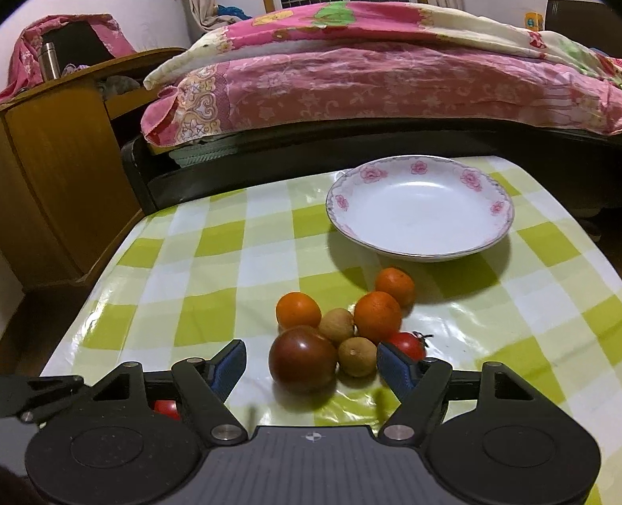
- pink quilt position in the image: column 352, row 83
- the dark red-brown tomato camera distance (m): 0.157
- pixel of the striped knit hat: no striped knit hat visible
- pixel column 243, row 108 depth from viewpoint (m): 0.347
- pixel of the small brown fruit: column 358, row 356
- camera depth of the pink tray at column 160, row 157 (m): pink tray not found
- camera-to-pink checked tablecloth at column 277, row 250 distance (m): pink checked tablecloth not found
